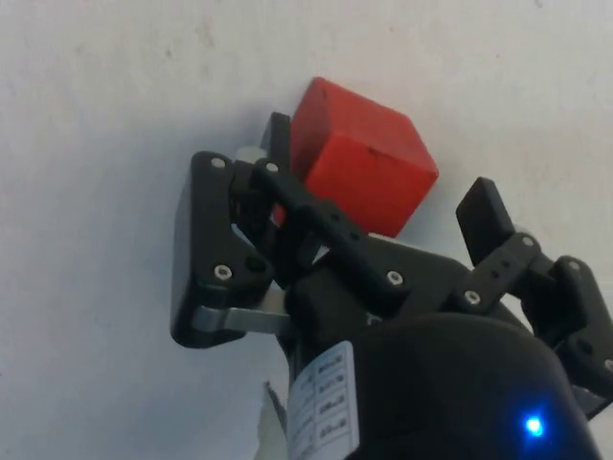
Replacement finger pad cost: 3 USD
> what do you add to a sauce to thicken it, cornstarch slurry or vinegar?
Cornstarch slurry
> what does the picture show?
A wrist camera view of a black robot gripper next to a red block on a pale surface.
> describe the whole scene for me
A black robot gripper reaches over a pale, plain surface, with its fingers open. A red block sits by the fingers on the left side. The gripper body has a white label and a glowing blue light.
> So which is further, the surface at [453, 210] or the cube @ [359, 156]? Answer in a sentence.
For the surface at [453, 210] versus the cube @ [359, 156], the deeper object is the surface at [453, 210].
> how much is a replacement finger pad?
A replacement finger pad costs 3 USD.
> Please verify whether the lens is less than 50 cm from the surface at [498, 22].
Yes.
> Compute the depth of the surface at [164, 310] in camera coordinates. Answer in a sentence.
The estimated depth of the surface at [164, 310] from the camera is 31.5 cm.
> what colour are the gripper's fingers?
Black
